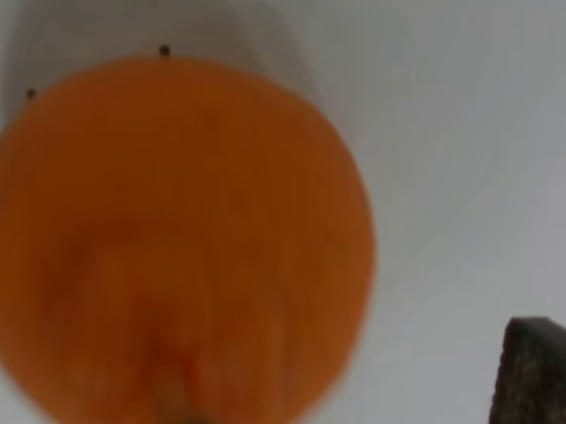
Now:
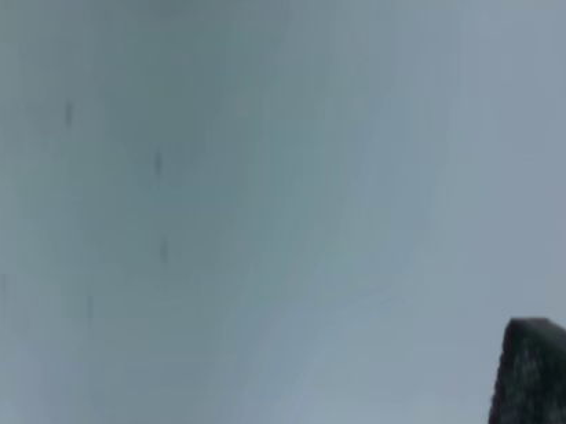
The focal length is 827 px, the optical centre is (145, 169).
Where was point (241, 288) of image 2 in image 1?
[407, 315]
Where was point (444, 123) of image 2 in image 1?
out of view
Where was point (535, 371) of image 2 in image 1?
on the gripper
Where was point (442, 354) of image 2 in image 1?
out of view
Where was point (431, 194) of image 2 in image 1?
out of view
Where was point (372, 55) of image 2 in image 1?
out of view
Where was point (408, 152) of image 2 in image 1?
out of view
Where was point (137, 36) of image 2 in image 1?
out of view
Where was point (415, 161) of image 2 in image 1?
out of view
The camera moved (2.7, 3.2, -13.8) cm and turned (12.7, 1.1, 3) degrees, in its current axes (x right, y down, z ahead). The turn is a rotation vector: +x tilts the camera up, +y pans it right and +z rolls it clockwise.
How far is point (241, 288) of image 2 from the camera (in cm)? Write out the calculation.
Same point in image 1: (407, 315)
Lens distortion: small
Without the rotation = (407, 315) rotated by (-12.7, -1.1, -3) degrees = (419, 499)
Parallax in y = 499 - 288 = 211 px
Pixels from centre = 499 - 169 = 330 px
Depth = (focal length * move down - pixels from centre * move ahead) / parallax = (827 * 3.2 - 330 * (-13.8)) / 211 = (2646.4 - (-4554)) / 211 = 7200.4 / 211 = 34.1 cm
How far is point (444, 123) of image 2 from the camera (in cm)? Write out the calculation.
Same point in image 1: out of view, so can't triangulate
Depth ~ 33.4 cm
